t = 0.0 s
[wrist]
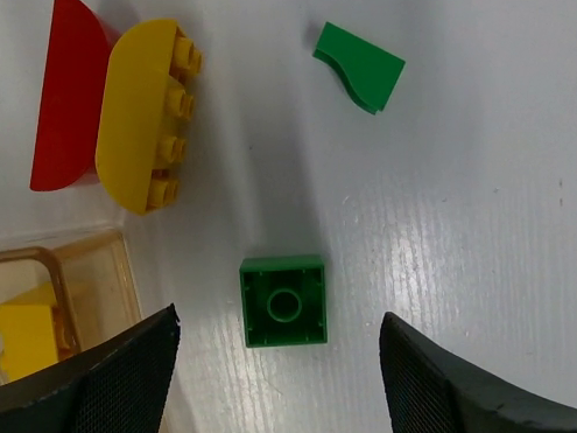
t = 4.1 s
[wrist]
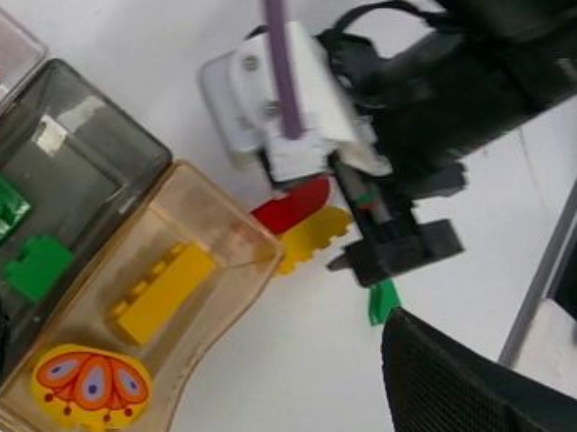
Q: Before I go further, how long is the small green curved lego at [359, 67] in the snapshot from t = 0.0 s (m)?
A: approximately 0.032 m
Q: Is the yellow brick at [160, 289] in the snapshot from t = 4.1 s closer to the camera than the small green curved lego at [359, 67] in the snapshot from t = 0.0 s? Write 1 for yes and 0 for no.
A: 0
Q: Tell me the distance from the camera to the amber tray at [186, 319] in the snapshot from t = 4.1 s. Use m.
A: approximately 0.401 m
